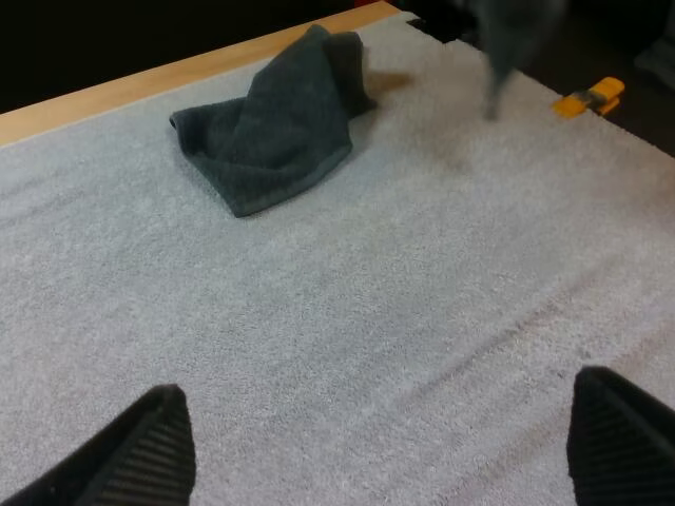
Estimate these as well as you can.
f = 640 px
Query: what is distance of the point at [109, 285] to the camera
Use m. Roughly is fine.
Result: Maybe 0.48 m.
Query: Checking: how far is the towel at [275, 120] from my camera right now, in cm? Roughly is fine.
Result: Roughly 60 cm from the viewpoint.
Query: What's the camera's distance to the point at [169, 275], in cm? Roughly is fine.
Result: 49 cm from the camera.
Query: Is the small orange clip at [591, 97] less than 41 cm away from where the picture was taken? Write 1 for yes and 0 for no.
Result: 0
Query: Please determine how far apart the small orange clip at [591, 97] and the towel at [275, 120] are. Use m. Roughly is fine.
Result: It comes to 0.38 m.
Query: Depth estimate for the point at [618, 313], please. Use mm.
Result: 503 mm or so.
